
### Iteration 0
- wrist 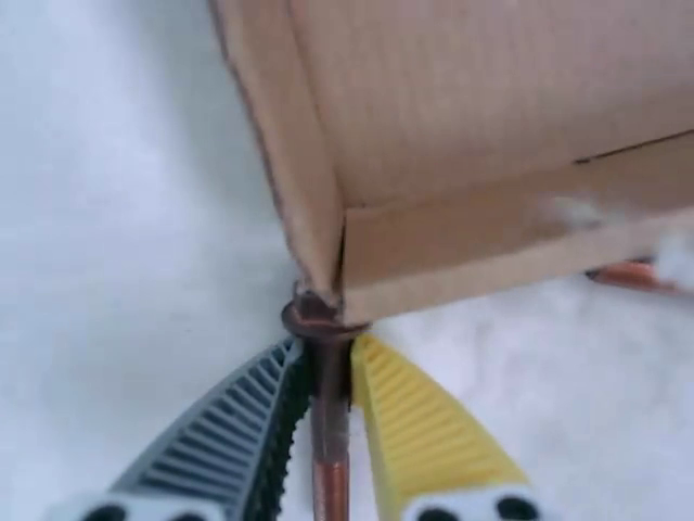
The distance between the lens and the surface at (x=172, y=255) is 5.0 in.
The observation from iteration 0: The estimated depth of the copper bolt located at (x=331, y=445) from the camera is 4.8 in.
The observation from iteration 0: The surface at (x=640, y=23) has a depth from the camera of 4.3 in.

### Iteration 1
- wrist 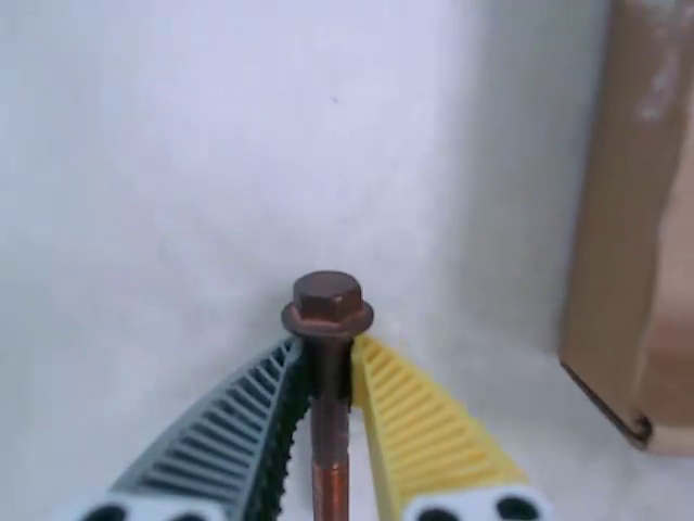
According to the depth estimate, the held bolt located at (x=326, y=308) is 4.4 in from the camera.
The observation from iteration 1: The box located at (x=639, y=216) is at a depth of 3.9 in.
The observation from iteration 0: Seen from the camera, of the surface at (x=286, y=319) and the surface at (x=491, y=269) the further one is the surface at (x=286, y=319).
